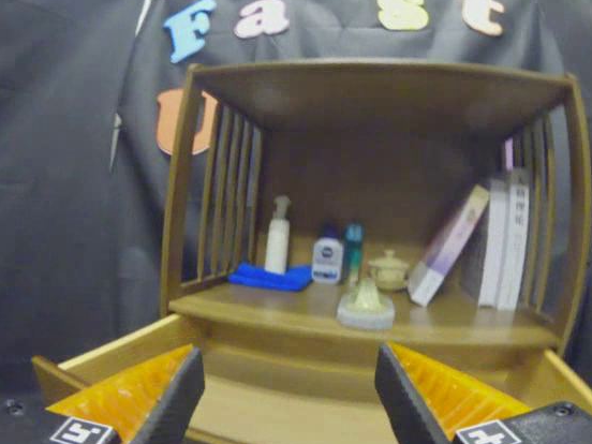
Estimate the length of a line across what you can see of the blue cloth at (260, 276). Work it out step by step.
True span: about 15.0 cm
Endpoints: (230, 275), (310, 278)
Span in the image = sqrt((310 - 230)^2 + (278 - 275)^2) = 80 px
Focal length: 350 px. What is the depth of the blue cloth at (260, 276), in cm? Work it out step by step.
Distance from the camera = focal length * true span / span in the image = 350 * 15.0 / 80 = 65.6 cm
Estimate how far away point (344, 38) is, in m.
1.140
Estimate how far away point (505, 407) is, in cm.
7.7
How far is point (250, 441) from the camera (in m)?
0.290
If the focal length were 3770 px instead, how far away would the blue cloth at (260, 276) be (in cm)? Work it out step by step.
Distance from the camera = focal length * true span / span in the image = 3770 * 15.0 / 80 = 706.9 cm
